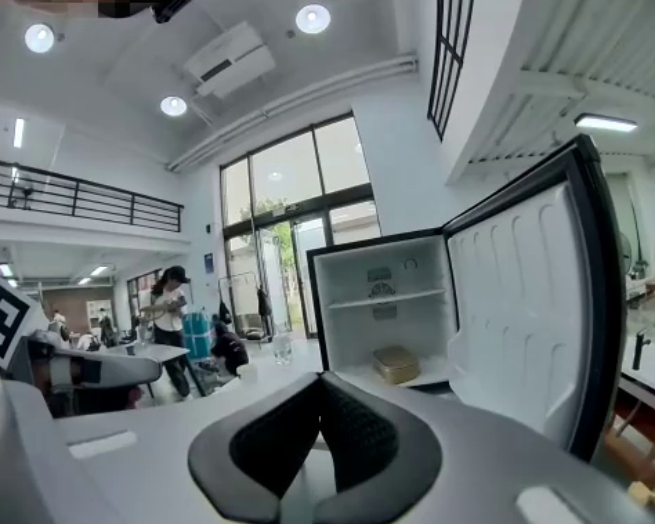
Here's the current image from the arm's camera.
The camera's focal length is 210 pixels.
Query: Locate any container and estimate the distance from the camera (feet). (Use 'n/a' if it's out of view.)
Result: x=395, y=362, 2 ft
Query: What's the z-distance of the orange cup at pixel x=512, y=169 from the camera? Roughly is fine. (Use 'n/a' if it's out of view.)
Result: n/a
Query: Could you check which is nearer to the camera, the spot at x=444, y=119 or the spot at x=288, y=293?
Result: the spot at x=444, y=119
